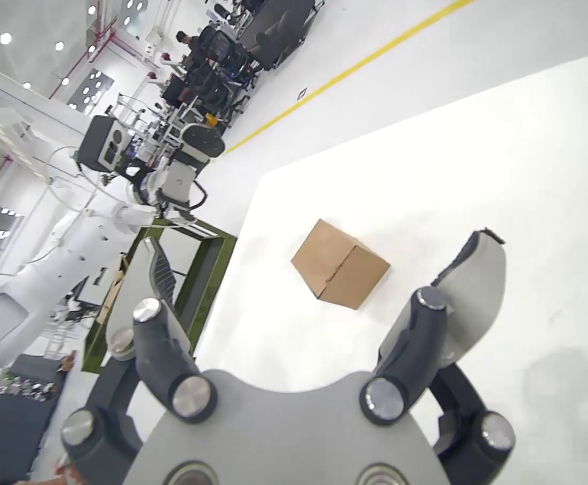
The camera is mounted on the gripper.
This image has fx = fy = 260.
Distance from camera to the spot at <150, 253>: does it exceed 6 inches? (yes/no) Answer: no
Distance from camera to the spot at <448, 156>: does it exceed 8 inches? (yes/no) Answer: yes
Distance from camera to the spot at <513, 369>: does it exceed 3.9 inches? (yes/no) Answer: yes
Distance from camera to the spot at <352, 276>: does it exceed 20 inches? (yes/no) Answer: no
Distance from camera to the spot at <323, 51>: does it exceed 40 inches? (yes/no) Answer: yes
